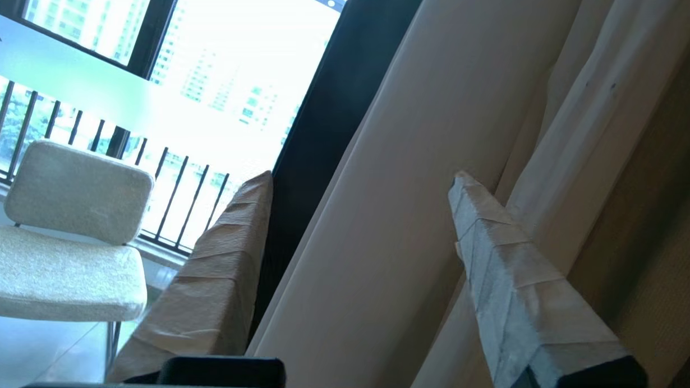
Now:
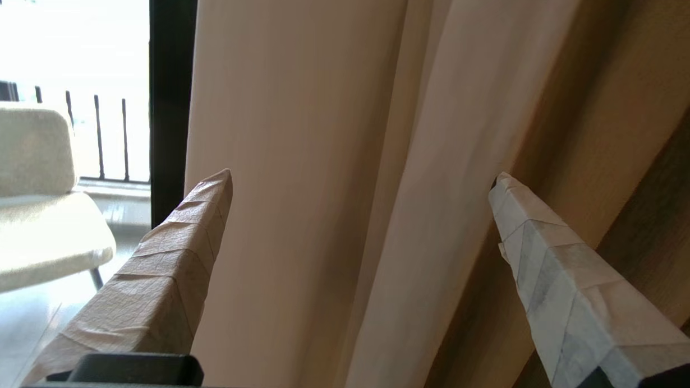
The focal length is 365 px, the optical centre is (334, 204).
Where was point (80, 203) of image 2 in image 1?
[130, 257]
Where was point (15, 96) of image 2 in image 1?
[120, 156]
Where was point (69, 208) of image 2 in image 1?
[119, 259]
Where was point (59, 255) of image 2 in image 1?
[96, 298]
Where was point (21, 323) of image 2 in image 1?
[27, 357]
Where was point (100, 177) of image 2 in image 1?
[155, 238]
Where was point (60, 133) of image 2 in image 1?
[142, 193]
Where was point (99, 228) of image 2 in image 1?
[138, 284]
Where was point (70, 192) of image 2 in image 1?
[125, 244]
